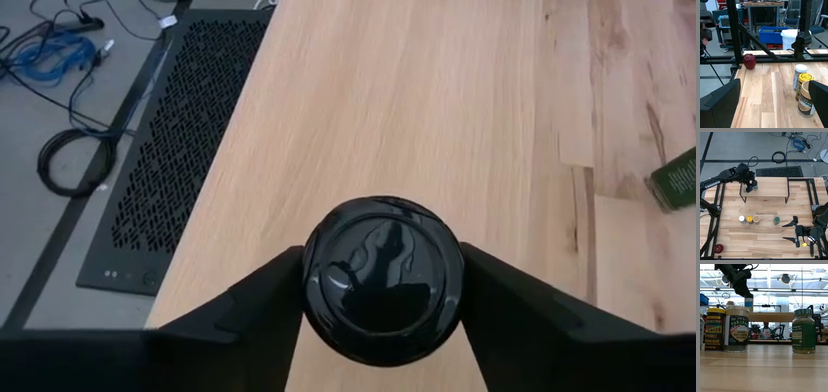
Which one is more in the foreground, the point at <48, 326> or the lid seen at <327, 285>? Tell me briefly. the lid seen at <327, 285>
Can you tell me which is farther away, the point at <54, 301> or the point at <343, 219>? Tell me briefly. It would be the point at <54, 301>.
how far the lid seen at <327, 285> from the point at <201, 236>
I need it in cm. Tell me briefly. 14.8 cm or so.
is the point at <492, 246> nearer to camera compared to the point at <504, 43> yes
